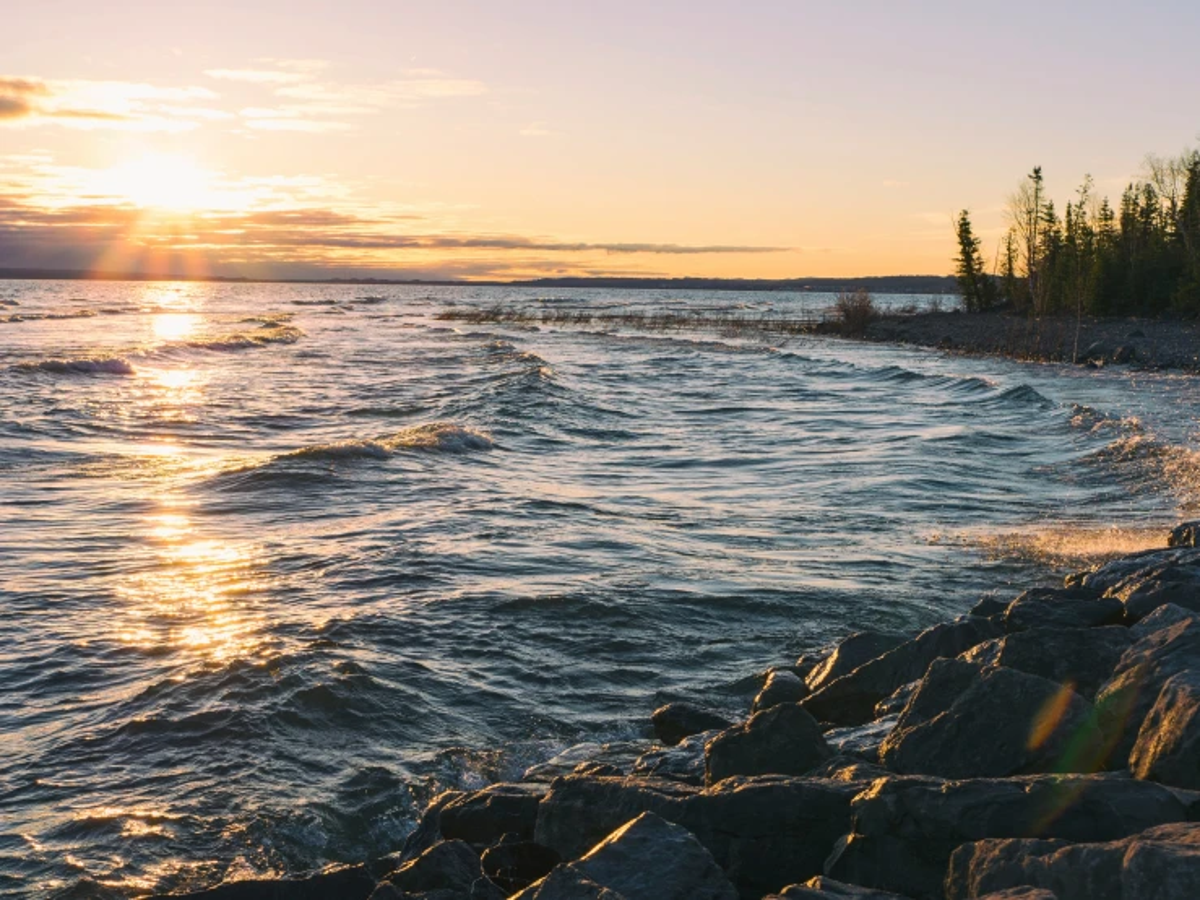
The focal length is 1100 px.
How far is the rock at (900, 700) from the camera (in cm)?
730.5
